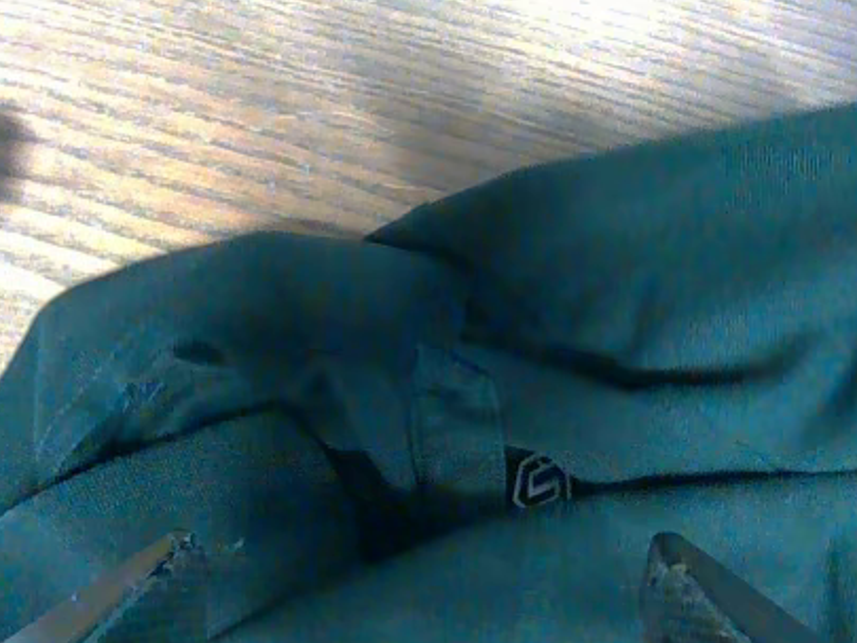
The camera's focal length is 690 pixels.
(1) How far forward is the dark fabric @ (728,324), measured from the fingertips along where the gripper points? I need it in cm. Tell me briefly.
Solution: 12.1cm in the pointing direction.
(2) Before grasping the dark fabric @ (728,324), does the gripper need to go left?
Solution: No
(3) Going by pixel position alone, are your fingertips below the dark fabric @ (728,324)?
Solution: Yes.
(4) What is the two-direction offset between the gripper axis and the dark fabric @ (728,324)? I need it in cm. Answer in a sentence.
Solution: You'd move 9.8cm right and 2.2cm down.
